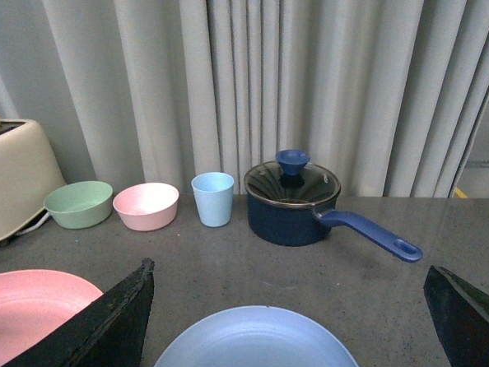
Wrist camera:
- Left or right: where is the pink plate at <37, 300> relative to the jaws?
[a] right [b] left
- b
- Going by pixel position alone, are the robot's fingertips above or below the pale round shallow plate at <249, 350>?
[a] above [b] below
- a
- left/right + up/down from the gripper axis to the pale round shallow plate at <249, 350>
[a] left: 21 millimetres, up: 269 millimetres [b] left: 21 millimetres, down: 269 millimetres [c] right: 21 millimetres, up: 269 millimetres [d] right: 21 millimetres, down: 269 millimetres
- b
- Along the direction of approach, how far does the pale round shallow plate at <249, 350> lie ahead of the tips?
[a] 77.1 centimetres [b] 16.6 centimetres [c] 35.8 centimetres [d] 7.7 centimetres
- b
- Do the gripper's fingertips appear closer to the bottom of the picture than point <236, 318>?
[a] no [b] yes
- a
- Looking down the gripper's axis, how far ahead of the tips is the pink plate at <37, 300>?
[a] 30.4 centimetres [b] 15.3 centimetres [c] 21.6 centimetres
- c
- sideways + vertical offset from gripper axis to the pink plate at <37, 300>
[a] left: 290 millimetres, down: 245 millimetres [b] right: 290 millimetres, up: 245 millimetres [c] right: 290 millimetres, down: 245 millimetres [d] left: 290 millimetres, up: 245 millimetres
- a
